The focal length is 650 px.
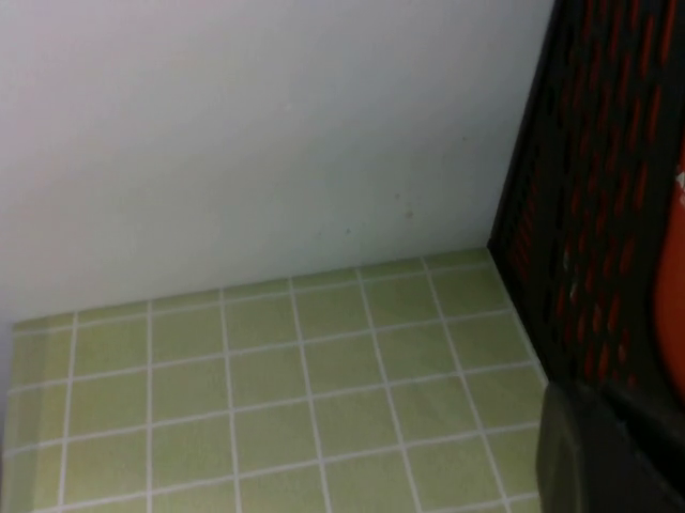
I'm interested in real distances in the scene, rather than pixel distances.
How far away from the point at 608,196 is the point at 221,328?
0.278 metres

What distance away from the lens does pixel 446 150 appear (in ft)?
1.446

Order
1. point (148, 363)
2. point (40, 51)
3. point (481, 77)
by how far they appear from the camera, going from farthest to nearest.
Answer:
point (148, 363), point (481, 77), point (40, 51)

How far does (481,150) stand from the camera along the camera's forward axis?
0.448m

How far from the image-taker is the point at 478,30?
0.376 m

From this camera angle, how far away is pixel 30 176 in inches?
15.22

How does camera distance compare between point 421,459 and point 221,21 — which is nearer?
point 221,21

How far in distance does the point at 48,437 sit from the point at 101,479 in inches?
1.93

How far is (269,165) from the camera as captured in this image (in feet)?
1.372

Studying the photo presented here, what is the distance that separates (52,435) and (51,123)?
198 mm

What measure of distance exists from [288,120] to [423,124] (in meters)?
0.088

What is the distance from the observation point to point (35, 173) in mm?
385

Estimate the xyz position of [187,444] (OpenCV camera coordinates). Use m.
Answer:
(-0.100, 0.116, 0.416)

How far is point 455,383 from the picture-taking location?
0.446 meters

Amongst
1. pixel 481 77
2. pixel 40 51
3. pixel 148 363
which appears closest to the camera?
pixel 40 51

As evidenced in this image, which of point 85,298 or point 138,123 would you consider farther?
point 85,298

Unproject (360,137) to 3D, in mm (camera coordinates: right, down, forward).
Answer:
(9, -80, 417)

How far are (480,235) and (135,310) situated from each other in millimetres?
271

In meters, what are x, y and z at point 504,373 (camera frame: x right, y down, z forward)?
(0.110, 0.077, 0.451)

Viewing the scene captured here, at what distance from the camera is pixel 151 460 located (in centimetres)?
40.9

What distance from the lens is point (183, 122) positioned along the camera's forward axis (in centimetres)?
38.0

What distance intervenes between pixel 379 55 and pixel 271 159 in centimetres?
9.4
